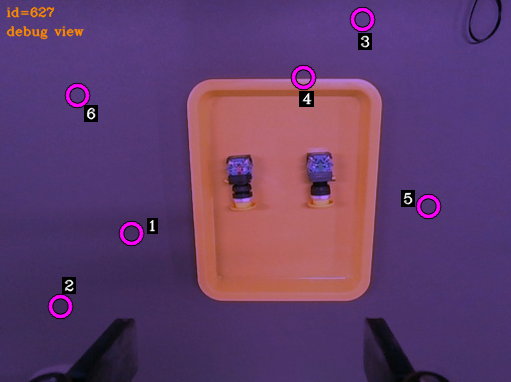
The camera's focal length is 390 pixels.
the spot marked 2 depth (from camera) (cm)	65.5
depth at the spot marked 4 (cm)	54.4
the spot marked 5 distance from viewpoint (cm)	58.0
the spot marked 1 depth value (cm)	61.6
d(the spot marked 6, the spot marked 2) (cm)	35.0
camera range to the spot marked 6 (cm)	56.7
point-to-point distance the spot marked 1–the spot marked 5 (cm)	45.8
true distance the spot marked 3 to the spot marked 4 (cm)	10.8
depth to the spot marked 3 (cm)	52.1
